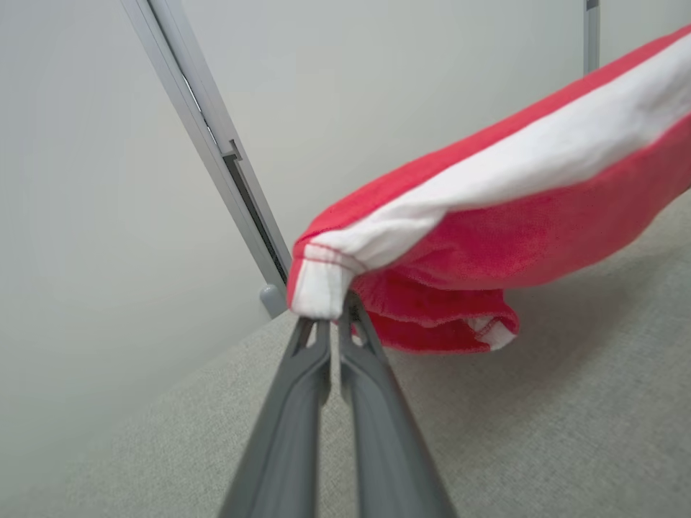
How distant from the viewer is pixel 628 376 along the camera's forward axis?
0.191m

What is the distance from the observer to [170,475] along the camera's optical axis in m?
0.226

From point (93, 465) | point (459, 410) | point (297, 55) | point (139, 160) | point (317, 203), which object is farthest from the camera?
point (317, 203)

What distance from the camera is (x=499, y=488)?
0.162 m

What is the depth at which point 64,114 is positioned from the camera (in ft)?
1.452

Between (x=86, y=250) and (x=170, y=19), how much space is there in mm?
339

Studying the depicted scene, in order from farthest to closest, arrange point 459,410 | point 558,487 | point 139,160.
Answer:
point 139,160 > point 459,410 > point 558,487

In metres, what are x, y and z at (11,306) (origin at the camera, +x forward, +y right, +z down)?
(0.458, -0.454, 0.064)

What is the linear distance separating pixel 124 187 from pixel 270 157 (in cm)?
22.5

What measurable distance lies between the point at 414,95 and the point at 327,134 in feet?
0.697

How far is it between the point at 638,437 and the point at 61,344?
0.661 metres

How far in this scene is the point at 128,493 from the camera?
0.732ft

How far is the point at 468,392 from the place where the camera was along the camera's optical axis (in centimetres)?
21.1

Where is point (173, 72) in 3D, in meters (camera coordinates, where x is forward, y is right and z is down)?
(0.500, -0.241, -0.263)

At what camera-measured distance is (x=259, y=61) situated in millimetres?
553

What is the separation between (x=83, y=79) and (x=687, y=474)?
658 millimetres

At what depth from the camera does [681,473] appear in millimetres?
147

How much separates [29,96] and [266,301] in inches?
17.50

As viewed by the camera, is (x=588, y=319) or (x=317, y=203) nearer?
(x=588, y=319)

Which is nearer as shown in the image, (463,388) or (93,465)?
(463,388)

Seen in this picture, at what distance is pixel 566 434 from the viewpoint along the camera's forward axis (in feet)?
0.572

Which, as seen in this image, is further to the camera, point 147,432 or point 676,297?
point 147,432

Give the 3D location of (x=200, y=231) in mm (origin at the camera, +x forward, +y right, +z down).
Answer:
(575, -235, -45)
